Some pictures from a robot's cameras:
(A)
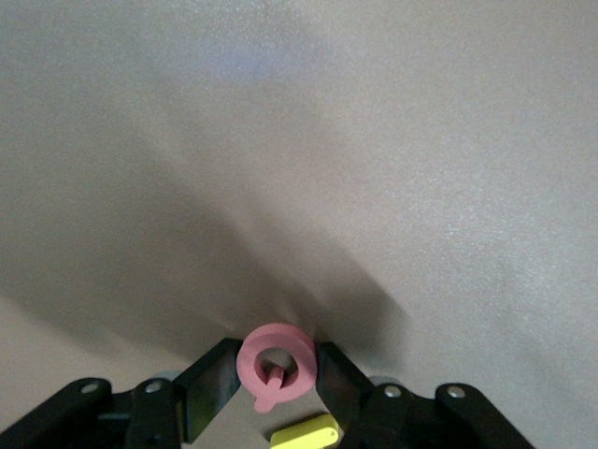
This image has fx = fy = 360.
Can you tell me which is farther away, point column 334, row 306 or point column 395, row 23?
point column 334, row 306

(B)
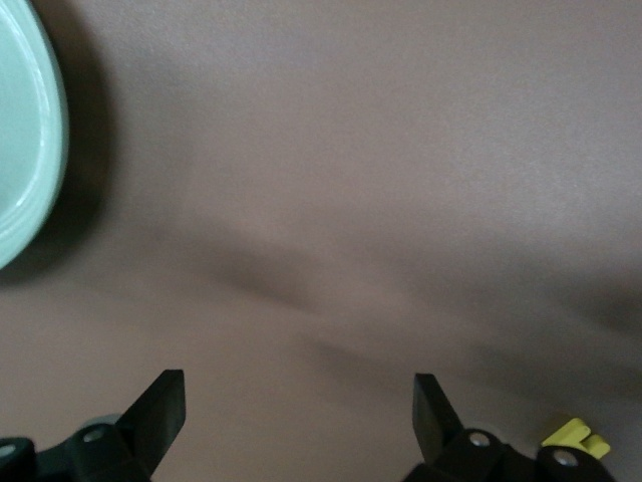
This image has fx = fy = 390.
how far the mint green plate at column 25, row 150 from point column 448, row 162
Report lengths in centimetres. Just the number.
22.2

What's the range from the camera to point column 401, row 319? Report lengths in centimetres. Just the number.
23.4

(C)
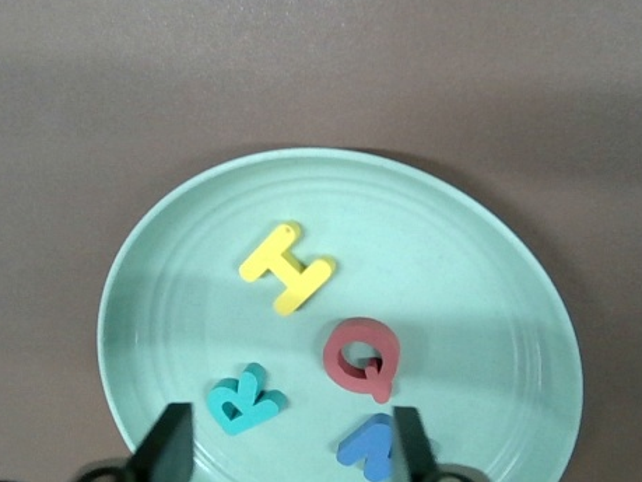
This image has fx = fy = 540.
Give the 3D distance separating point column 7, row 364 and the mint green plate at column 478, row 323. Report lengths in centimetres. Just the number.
24.0

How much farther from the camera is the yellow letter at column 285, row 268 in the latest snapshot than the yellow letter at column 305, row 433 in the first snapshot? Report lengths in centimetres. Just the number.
7.3

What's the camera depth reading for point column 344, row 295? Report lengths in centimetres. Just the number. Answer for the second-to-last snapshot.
22.9

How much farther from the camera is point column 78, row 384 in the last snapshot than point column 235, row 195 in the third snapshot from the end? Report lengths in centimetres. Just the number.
14.7

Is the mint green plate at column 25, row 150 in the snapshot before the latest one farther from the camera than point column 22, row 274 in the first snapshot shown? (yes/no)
Yes.

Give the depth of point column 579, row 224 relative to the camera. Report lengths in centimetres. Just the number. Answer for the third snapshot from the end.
13.0

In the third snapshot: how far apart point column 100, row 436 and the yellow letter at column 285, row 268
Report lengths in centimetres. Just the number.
15.3

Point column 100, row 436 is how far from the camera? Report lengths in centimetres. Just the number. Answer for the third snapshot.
28.9

